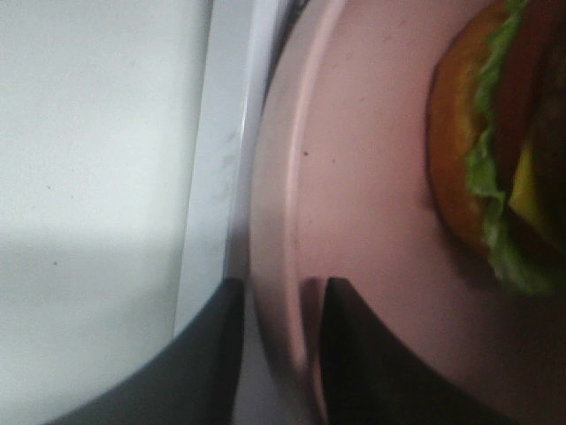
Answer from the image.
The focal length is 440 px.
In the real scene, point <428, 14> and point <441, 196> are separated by 6.3 centimetres, point to point.
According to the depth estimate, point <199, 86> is 16.5 centimetres from the camera.
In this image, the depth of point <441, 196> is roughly 16.1 centimetres.
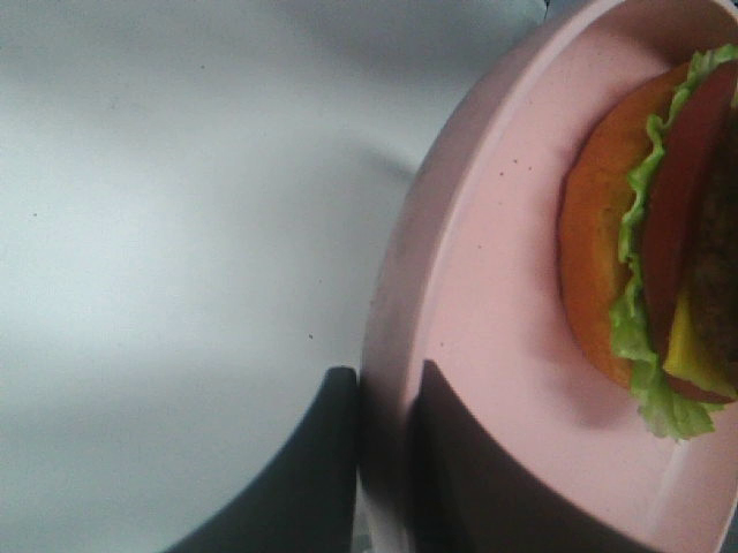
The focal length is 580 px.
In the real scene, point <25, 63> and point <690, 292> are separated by 19.7 centimetres, point to point.
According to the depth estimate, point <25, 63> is 18.1 centimetres from the camera.
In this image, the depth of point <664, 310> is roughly 12.9 centimetres.
